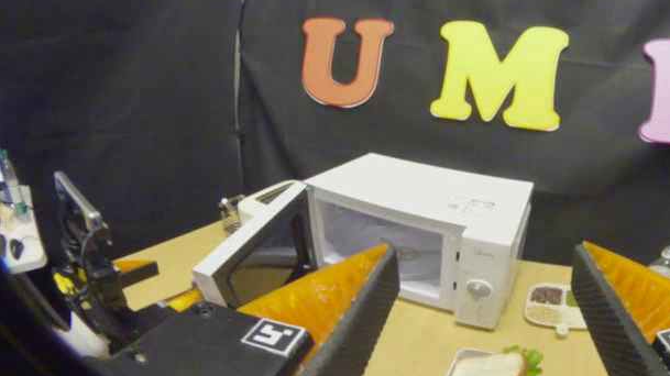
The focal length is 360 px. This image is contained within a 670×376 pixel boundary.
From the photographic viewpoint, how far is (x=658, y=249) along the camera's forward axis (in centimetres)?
65.6

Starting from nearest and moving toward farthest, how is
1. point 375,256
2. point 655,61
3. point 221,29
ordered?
point 375,256 < point 655,61 < point 221,29

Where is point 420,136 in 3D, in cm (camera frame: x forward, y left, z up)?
(97.7, -24.5, 16.6)

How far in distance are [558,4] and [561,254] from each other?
0.793 meters

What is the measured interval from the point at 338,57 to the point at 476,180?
608 millimetres

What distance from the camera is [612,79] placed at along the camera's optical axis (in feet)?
2.013

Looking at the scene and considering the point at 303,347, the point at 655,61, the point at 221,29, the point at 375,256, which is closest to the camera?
the point at 303,347

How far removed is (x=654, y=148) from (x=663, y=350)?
884 mm

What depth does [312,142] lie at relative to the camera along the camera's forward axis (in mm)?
1166

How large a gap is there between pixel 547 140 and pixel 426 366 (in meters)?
0.681

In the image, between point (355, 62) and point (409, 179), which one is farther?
point (355, 62)

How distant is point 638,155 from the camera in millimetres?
622

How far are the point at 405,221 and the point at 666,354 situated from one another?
0.546 metres

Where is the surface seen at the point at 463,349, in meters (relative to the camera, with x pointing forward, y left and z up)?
(0.524, -0.180, -0.324)

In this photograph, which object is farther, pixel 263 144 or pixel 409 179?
pixel 263 144

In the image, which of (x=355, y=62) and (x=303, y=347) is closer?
(x=303, y=347)

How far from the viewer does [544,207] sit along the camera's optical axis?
2.685ft

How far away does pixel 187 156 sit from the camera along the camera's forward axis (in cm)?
110.4

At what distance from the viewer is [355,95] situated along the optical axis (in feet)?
3.369

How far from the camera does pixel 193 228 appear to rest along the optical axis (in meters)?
1.148

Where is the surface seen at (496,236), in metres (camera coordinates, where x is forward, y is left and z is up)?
(0.488, -0.234, -0.091)

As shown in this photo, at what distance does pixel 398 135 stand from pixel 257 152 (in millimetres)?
546

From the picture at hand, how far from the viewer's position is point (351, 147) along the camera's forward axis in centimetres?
110.0
